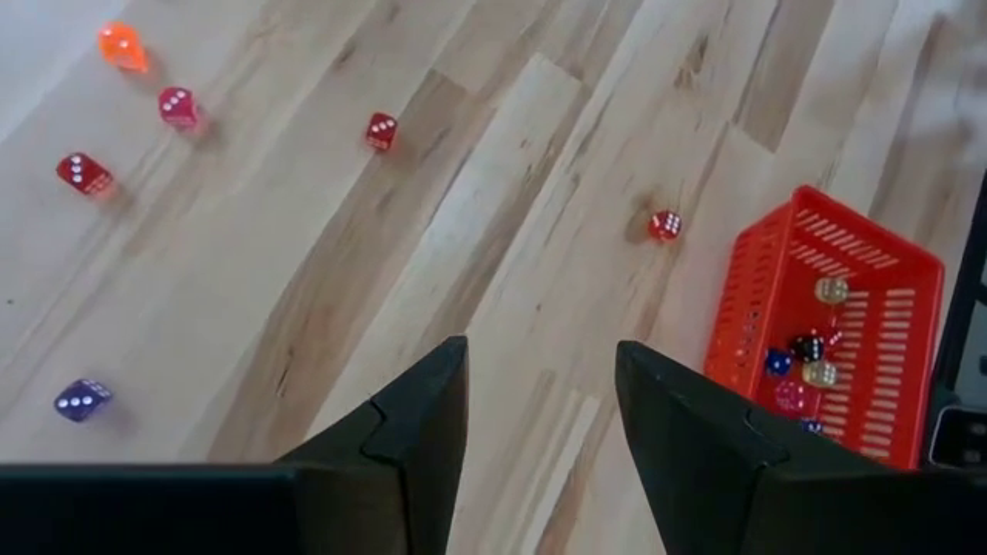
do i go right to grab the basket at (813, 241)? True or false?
True.
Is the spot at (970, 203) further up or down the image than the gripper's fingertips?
Up.
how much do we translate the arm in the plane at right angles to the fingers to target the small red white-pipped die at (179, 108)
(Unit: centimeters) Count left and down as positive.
[+15.9, -5.2]
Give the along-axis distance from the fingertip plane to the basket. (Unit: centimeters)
20.0
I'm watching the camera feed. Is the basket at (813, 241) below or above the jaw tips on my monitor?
Above.
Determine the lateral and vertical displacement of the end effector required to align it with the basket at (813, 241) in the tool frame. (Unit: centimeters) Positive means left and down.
[-18.5, +2.6]
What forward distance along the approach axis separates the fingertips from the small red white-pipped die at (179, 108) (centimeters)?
14.8
